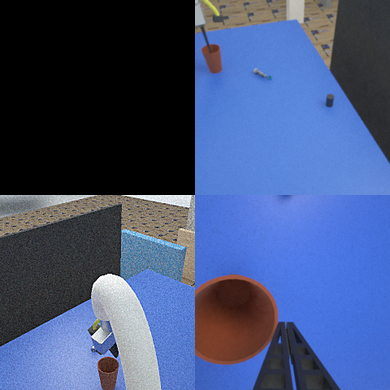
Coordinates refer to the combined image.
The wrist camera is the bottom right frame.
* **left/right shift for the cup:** 6.5cm to the left
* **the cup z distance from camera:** 17.6cm
